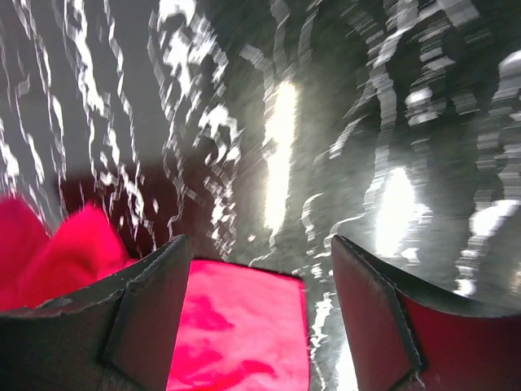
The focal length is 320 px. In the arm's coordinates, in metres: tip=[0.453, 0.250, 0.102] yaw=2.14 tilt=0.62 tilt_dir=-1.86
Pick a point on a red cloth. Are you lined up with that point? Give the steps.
Red cloth: pixel (242, 331)
Going straight down, the gripper lands at: (316, 178)
Error right in the picture ≈ -0.066 m
Error up in the picture ≈ -0.175 m
Picture right, in the arm's axes = (cos(yaw), sin(yaw)) = (cos(2.14), sin(2.14)) = (-0.539, 0.842)
Picture up, in the arm's axes = (-sin(yaw), cos(yaw)) = (-0.842, -0.539)
Move = error right × picture right + error up × picture up = -0.066 × (-0.539, 0.842) + (-0.175) × (-0.842, -0.539) = (0.183, 0.039) m
Target = tip + move = (0.453, 0.250) + (0.183, 0.039) = (0.636, 0.289) m
Length of the move = √(0.183² + 0.039²) = 0.187 m
Lined up (within 0.02 m)? 0.187 ≥ 0.02, so no
